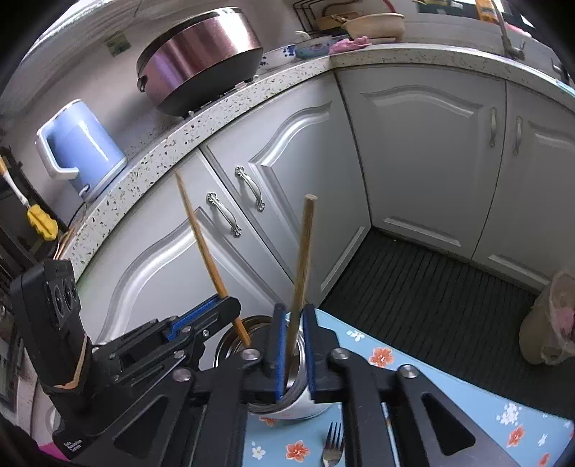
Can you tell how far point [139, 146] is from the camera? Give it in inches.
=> 21.3 in.
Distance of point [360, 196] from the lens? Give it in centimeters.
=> 75.9 cm.
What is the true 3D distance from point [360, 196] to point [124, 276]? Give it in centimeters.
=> 75.0 cm.
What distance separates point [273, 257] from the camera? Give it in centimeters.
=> 52.5 cm.
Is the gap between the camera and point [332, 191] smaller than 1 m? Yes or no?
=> Yes.
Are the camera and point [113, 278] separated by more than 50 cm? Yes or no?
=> No.
